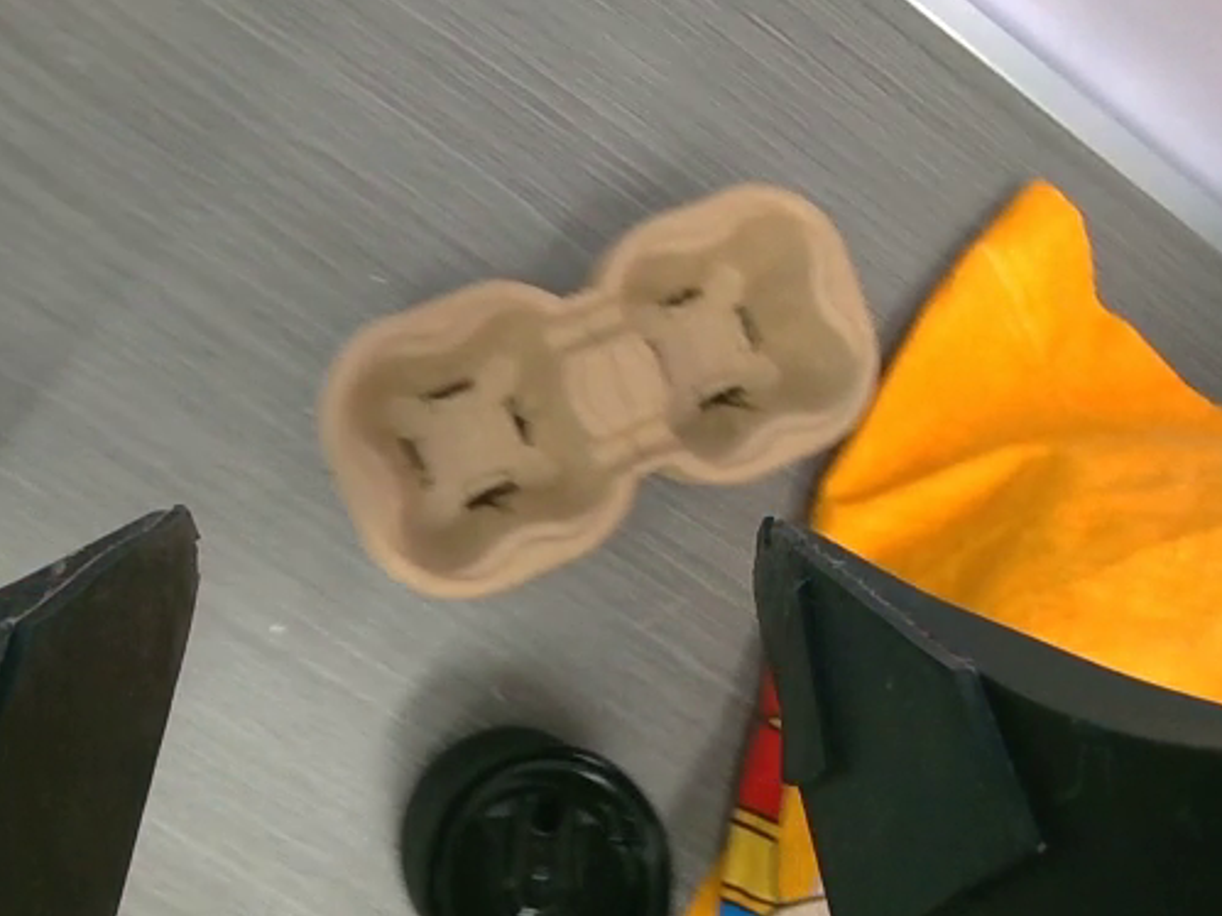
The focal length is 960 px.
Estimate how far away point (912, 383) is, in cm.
42.8
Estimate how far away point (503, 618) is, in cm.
41.2
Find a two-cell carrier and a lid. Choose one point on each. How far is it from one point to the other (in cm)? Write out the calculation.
Two-cell carrier: pixel (596, 390), depth ≈ 35.3 cm
Lid: pixel (535, 868), depth ≈ 34.4 cm
Gap across the image ≈ 17.4 cm
Depth gap = 35.3 - 34.4 = 0.9 cm
Total distance = √(gap across the image² + depth gap²) = √(17.4² + 0.9²) = 17.4 cm
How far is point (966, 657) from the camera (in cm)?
8.9
